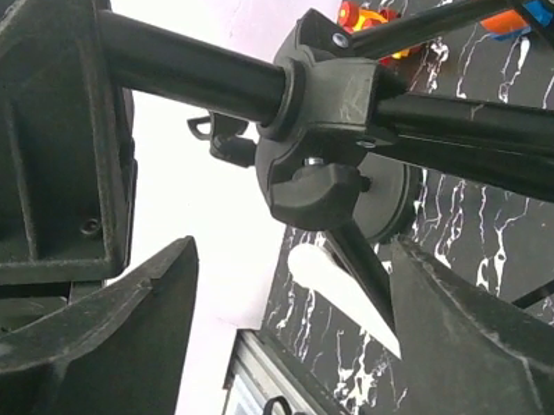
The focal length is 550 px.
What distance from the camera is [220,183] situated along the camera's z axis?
0.77 meters

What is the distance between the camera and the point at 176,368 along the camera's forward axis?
123 mm

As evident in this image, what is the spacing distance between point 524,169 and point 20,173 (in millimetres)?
172

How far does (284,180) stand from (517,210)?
297 mm

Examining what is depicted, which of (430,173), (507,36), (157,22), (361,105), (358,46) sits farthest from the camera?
(157,22)

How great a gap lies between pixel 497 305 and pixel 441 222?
399mm

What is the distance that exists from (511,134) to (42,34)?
4.69 inches

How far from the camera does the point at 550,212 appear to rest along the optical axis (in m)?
0.38

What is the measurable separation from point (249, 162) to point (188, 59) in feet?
1.13

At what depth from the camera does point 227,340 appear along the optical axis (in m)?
0.82

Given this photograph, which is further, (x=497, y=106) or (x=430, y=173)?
(x=430, y=173)

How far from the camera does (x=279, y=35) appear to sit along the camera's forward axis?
75.9cm

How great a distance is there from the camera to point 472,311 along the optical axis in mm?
92

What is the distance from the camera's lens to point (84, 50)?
0.13 m

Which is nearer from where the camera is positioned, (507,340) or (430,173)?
(507,340)

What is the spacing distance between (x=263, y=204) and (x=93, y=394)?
2.373 feet

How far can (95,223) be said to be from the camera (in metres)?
0.16

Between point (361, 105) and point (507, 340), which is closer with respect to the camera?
point (507, 340)

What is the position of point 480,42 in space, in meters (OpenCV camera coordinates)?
(0.182, -0.147, 0.471)

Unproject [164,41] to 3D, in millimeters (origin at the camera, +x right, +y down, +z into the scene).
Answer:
(-30, -44, 145)

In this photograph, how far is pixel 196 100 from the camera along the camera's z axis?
0.511 ft

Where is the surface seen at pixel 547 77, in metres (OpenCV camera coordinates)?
(0.205, -0.098, 0.399)

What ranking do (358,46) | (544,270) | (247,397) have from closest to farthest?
1. (358,46)
2. (544,270)
3. (247,397)
